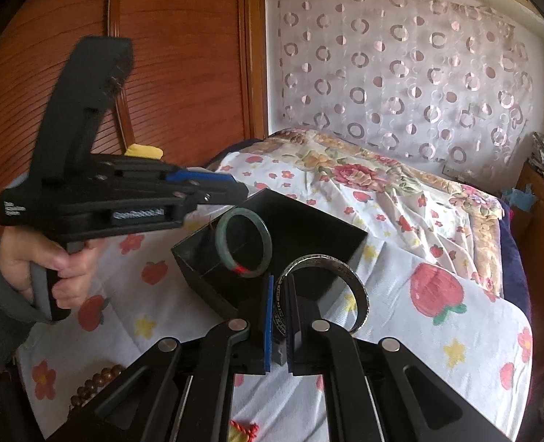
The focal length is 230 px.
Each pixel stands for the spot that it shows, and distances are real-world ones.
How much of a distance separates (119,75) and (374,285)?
284 millimetres

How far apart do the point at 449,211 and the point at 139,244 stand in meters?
1.056

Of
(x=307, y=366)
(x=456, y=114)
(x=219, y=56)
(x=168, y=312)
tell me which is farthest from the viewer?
(x=456, y=114)

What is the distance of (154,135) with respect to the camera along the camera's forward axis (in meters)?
0.794

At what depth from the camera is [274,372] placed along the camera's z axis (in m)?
0.151

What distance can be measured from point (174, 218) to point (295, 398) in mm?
155

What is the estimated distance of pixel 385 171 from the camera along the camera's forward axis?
1000mm

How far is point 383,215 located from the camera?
71.8 cm

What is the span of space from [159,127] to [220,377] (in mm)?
975

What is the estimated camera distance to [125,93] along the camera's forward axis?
23.45 inches

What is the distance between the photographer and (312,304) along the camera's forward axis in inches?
3.67

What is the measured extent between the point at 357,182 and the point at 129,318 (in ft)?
3.060

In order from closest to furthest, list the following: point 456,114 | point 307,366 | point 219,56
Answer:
point 307,366 → point 219,56 → point 456,114

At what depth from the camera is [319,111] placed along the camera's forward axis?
186.9cm

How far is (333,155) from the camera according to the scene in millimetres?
1109

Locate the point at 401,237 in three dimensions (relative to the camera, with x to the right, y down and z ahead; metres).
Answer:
(0.403, 0.051, 0.618)

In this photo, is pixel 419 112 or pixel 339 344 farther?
pixel 419 112

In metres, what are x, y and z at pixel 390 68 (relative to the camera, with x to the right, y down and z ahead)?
(0.917, -1.212, 1.279)

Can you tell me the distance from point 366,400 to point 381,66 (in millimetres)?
1988

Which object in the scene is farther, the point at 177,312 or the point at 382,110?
the point at 382,110

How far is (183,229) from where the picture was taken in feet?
0.966

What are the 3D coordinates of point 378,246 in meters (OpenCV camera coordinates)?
(0.132, 0.031, 0.255)

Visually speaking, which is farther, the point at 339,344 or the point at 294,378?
the point at 294,378
